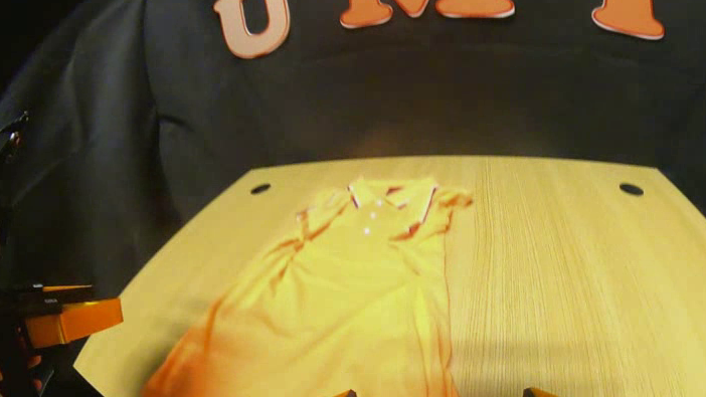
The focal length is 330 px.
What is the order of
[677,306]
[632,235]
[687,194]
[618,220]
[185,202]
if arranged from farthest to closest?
[185,202] → [687,194] → [618,220] → [632,235] → [677,306]

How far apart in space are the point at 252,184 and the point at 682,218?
98.3 centimetres

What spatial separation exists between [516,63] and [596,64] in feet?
0.575

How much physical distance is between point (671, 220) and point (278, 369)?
0.652 m

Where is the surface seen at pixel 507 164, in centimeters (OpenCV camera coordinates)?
(33.8, -9.9, 65.9)

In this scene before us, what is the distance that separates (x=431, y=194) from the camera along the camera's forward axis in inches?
21.81

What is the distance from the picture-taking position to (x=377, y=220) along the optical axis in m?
0.512

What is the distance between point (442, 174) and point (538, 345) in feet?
1.561

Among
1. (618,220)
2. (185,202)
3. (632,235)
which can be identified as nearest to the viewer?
(632,235)

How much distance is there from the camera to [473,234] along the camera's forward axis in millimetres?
433

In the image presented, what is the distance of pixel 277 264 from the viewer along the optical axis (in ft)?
1.456

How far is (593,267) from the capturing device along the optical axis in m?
0.308

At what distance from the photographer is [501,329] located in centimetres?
26.7

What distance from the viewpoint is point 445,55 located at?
0.601 metres

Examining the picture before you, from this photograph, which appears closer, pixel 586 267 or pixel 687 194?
pixel 586 267

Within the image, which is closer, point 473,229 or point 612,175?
point 473,229

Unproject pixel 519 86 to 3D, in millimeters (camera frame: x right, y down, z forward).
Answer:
(327, -288, 581)

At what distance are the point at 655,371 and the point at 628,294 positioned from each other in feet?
0.395

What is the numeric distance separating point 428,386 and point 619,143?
721 millimetres

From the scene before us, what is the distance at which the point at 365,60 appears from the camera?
66.6 cm

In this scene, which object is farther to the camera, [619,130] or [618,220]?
[619,130]

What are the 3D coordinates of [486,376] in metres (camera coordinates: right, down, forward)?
(0.112, 0.176, 0.222)

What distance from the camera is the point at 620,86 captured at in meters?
0.474
